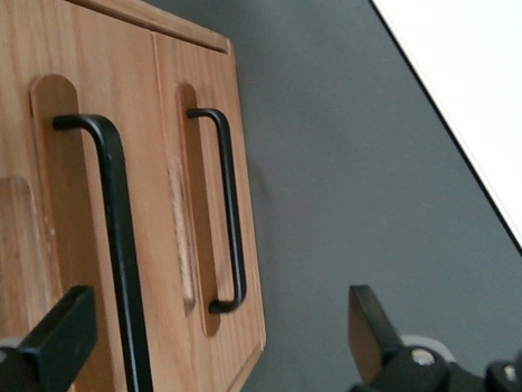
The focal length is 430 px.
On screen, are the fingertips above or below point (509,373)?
The fingertips appear above point (509,373) in the picture.

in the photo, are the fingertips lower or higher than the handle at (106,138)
In the photo, the fingertips appear lower than the handle at (106,138).

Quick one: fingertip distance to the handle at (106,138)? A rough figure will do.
9 centimeters in a straight line.

